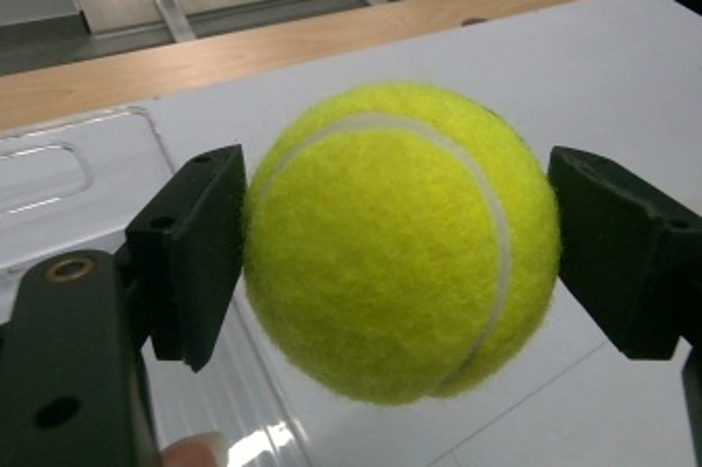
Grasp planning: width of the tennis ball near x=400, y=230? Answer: 65 mm
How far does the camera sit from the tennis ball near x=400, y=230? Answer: 79 mm
